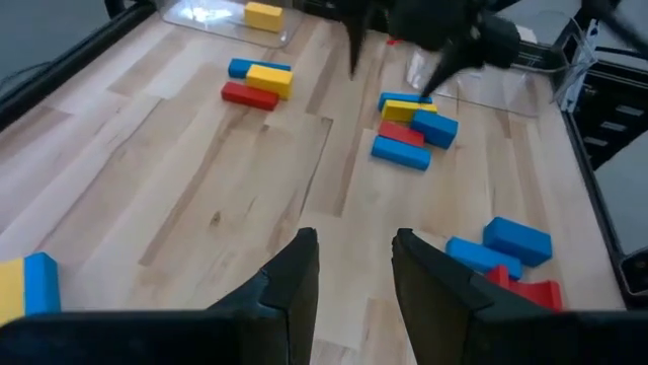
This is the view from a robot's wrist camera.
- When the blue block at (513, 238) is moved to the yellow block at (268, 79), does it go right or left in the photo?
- Left.
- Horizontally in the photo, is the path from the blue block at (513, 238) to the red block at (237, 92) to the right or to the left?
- Left.
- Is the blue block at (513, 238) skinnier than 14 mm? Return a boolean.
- False
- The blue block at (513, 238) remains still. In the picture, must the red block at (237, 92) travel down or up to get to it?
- Down.
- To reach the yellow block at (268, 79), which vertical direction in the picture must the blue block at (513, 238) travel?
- Up.
